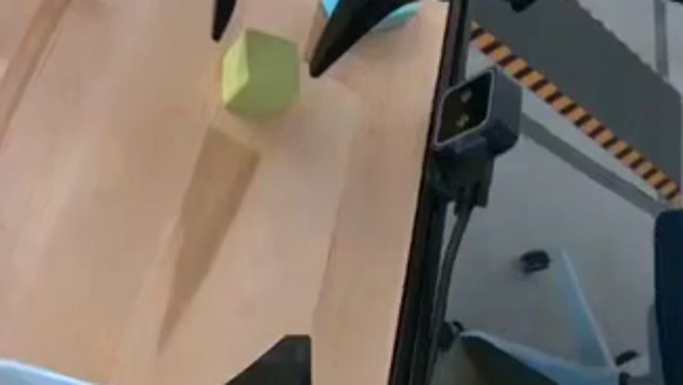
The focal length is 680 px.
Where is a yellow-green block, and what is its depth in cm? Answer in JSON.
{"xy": [257, 59], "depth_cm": 33.8}
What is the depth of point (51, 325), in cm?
28.0
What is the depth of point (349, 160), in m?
0.393
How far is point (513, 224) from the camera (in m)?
1.794
